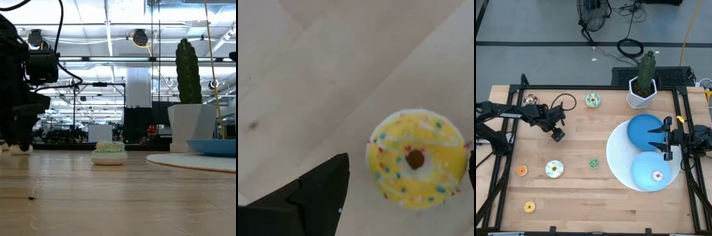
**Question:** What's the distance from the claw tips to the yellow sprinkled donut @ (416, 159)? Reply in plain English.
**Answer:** Something like 0.006 meters.

